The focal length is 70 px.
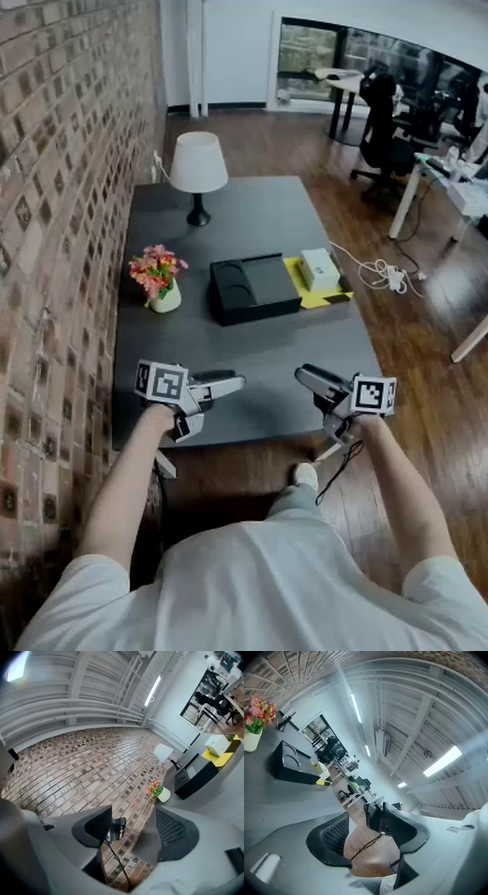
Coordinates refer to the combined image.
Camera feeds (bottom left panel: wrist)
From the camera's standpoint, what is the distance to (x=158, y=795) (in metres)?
0.515

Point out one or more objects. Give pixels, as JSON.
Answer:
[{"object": "tissue box", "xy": [219, 744]}]

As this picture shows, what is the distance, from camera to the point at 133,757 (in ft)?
3.371

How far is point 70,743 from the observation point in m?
0.842

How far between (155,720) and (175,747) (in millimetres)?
1614

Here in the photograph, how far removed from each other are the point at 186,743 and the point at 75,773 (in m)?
3.984

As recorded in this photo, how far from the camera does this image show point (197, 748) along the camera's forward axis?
0.481 meters

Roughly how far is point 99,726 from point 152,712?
2615 millimetres

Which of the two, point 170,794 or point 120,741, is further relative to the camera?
point 120,741

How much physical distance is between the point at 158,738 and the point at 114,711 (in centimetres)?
198.0

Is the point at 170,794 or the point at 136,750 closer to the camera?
the point at 170,794

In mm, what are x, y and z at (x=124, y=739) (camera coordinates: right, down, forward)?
(32, -653, 1334)

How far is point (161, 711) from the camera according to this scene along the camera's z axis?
7.781ft

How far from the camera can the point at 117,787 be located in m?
0.650

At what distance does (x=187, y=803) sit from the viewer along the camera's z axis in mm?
265

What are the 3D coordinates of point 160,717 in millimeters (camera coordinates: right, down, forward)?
(1770, -2644, 2566)

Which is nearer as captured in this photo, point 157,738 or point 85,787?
point 85,787

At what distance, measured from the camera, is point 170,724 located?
248.6 cm
